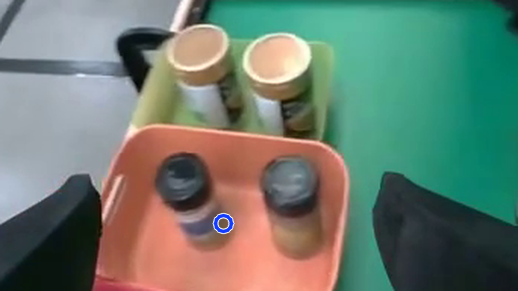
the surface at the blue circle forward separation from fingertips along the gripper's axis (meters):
0.282
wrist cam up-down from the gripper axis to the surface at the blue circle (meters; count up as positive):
-0.184
